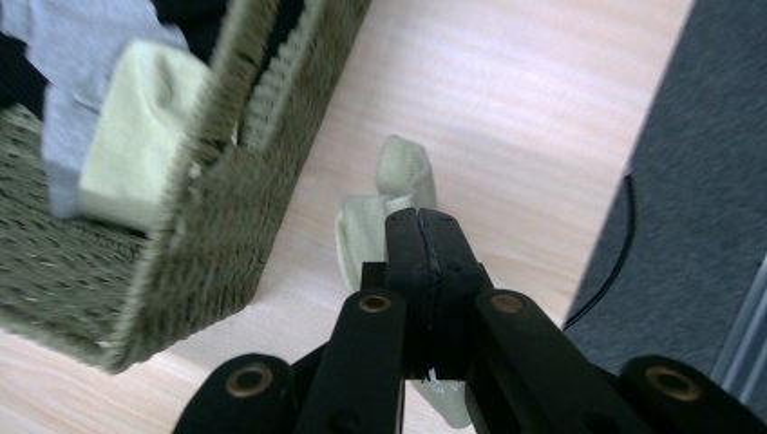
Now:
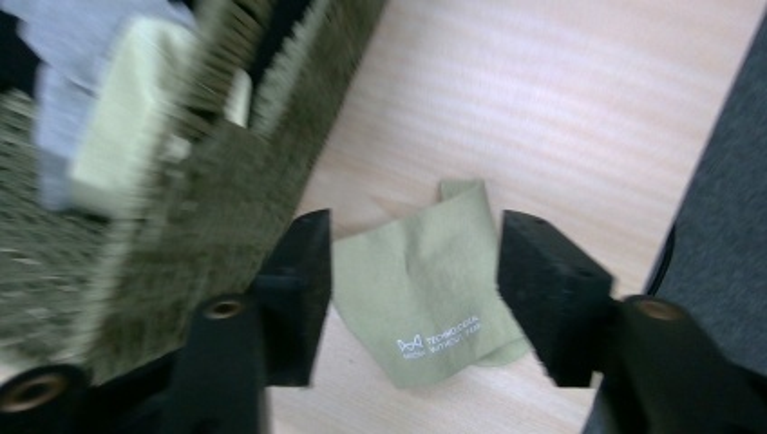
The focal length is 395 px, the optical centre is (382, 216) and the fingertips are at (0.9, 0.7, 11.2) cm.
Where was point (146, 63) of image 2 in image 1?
[143, 82]
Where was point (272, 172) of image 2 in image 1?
[265, 182]
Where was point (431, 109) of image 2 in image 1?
[403, 120]
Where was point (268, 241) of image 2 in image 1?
[262, 240]
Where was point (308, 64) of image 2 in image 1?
[294, 90]
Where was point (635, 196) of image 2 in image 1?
[577, 192]
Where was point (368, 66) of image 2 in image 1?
[345, 82]
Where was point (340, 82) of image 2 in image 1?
[322, 99]
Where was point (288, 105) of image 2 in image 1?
[278, 126]
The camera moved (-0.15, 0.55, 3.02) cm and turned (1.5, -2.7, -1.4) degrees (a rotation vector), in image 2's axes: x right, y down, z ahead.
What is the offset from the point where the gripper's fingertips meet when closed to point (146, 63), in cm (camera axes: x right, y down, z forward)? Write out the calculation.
In image 1: (143, 82)
Lens distortion: small
Without the rotation = (143, 82) rotated by (-1.5, 2.7, 1.4) degrees = (173, 91)
Parallax in y = 91 - 63 = 28 px
Pixels from centre = 91 - 216 = -125 px
Depth = (focal length * move down - pixels from centre * move ahead) / parallax = (395 * 0.55 - (-125) * 3.02) / 28 = (217.25 - (-377.5)) / 28 = 594.75 / 28 = 21.2 cm
Right of the camera: about -12.8 cm
Down from the camera: about -8.3 cm
From the fingertips = (right, down, depth) - fingertips = (-12.8, -8.3, 21.2) - (0.9, 0.7, 11.2) = (-13.7, -9.0, 10.0) cm
Is that point where the fingertips would close? no
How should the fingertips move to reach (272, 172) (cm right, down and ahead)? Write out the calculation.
In image 1: (265, 182)
Lens distortion: small
Without the rotation = (265, 182) rotated by (-1.5, 2.7, 1.4) degrees = (286, 190)
Parallax in y = 190 - 172 = 18 px
Pixels from centre = 190 - 216 = -26 px
Depth = (focal length * move down - pixels from centre * move ahead) / parallax = (395 * 0.55 - (-26) * 3.02) / 18 = (217.25 - (-78.52)) / 18 = 295.77 / 18 = 16.4 cm
Right of the camera = (x - centre x) * depth / focal length = (272 - 382) * 16.4 / 395 = -4.6 cm
Down from the camera = (y - centre y) * depth / focal length = (172 - 216) * 16.4 / 395 = -1.8 cm
From the fingertips = (right, down, depth) - fingertips = (-4.6, -1.8, 16.4) - (0.9, 0.7, 11.2) = (-5.5, -2.5, 5.2) cm
Is that point where the fingertips would close? no
